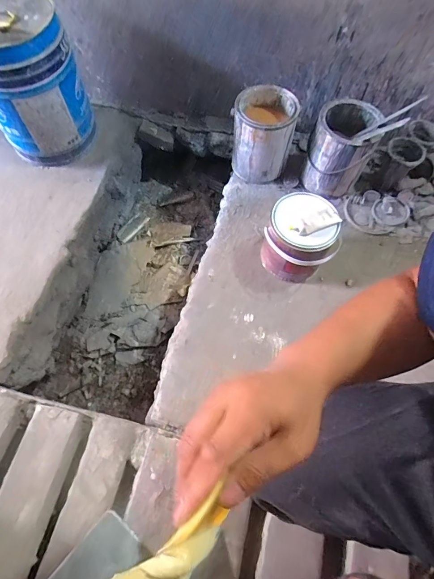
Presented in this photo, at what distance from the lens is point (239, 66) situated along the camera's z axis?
1037mm

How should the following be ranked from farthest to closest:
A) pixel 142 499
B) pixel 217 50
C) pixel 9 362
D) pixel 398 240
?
pixel 217 50 → pixel 398 240 → pixel 9 362 → pixel 142 499

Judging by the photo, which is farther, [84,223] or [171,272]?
[171,272]

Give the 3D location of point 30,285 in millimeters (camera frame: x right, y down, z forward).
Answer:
(-484, -10, 879)

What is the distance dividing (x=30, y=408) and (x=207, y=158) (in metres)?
0.948

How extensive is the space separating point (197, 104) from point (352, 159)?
54.9cm

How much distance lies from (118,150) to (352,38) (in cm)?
75.4

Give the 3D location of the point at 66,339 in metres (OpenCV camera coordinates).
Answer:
(-0.464, 0.155, 1.046)

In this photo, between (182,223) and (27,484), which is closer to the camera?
(27,484)

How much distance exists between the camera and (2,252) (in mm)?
955

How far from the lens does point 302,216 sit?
73.0cm

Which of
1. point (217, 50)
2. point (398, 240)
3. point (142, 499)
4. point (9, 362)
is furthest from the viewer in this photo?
point (217, 50)

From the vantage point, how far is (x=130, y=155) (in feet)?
3.942

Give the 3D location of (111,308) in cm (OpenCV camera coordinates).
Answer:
(-34.6, 6.1, 111.0)

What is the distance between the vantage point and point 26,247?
0.965 m

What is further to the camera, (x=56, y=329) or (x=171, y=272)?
(x=171, y=272)

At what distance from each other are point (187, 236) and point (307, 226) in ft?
1.842

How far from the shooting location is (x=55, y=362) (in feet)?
3.329

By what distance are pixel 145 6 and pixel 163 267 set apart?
73.7 cm

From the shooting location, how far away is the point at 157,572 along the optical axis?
7.56 inches

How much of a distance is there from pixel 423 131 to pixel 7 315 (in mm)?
1227

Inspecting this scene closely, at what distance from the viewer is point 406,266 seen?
0.934 meters

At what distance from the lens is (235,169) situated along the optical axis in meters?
1.028
